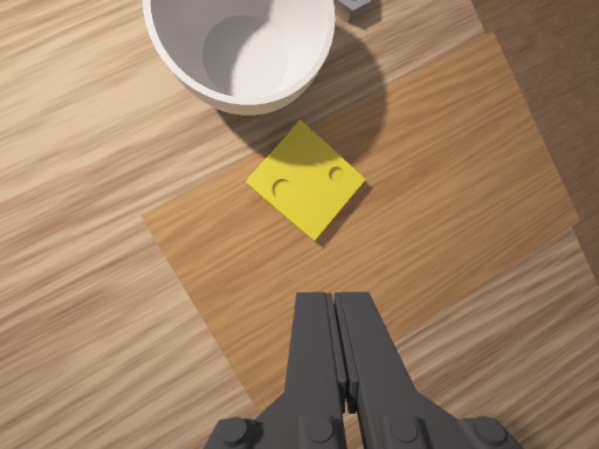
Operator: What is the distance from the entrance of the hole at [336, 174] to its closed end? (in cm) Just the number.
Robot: 0.4
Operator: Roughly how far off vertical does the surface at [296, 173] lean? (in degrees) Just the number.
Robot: 90
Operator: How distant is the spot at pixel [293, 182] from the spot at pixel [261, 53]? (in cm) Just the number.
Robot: 11.5
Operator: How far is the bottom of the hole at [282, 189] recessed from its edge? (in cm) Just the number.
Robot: 0.3
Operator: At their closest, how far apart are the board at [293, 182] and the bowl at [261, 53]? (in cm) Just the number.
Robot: 1.9
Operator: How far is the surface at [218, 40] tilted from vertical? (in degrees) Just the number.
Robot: 90
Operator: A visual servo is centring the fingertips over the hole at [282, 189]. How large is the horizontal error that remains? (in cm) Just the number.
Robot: 5.4
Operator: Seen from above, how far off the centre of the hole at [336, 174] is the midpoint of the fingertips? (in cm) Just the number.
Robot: 8.1
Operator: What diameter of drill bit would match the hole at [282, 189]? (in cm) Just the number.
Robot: 1.8
